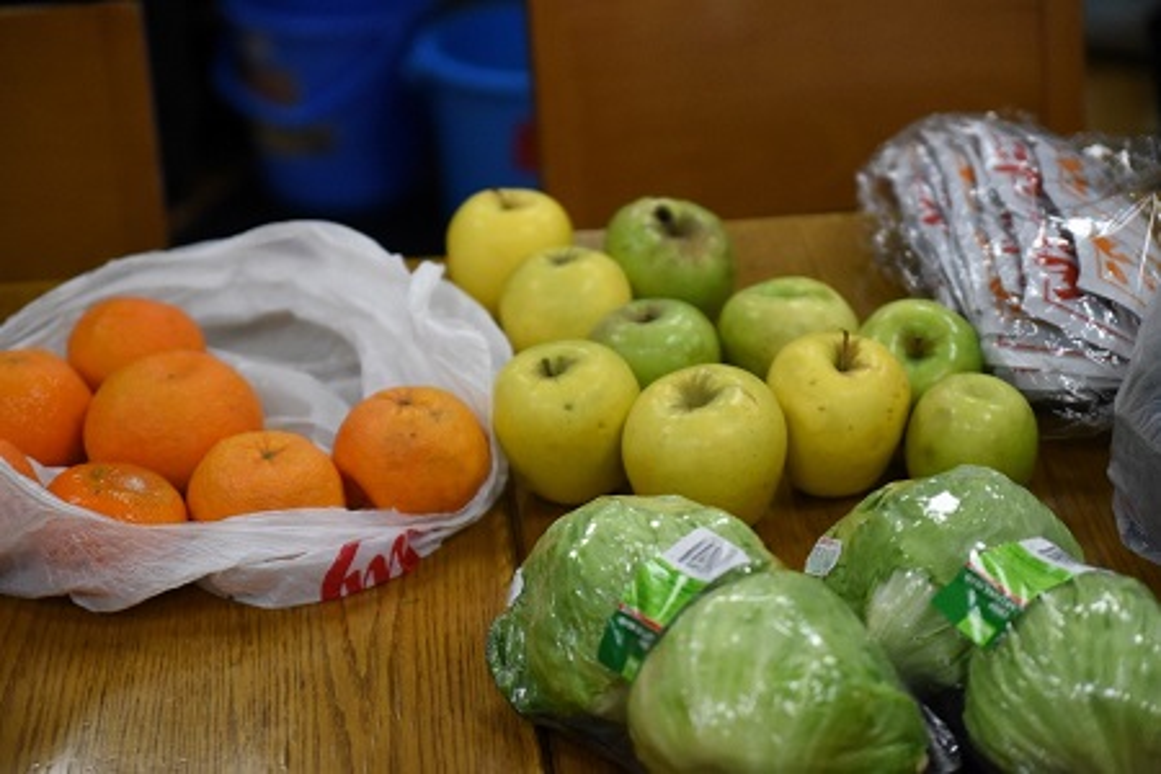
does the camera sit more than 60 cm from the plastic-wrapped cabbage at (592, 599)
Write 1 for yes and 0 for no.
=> 1
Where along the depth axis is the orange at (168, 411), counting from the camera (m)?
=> 1.273 m.
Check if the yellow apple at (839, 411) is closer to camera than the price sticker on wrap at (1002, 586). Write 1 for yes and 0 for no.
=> 0
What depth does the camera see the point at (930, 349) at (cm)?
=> 133.5 cm.
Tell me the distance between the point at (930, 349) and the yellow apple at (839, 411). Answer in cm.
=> 9.7 cm.
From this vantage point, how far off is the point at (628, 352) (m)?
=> 1.317 m.
